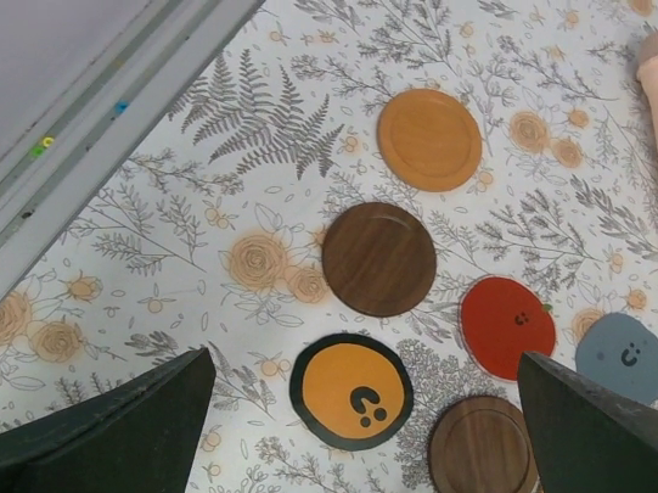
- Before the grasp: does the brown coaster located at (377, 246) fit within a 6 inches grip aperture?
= yes
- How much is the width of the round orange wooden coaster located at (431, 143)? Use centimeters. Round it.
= 9
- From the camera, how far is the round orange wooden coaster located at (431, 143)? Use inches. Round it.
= 17
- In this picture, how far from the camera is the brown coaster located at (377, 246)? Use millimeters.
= 401
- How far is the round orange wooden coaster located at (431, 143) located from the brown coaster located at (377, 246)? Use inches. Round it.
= 4
